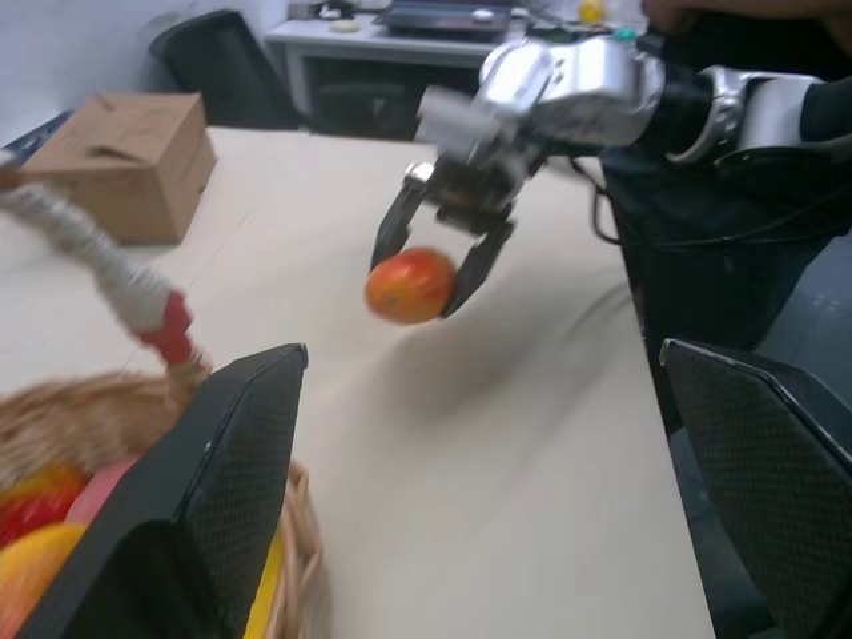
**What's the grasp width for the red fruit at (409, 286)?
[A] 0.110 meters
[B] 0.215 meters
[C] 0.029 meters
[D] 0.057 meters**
[D]

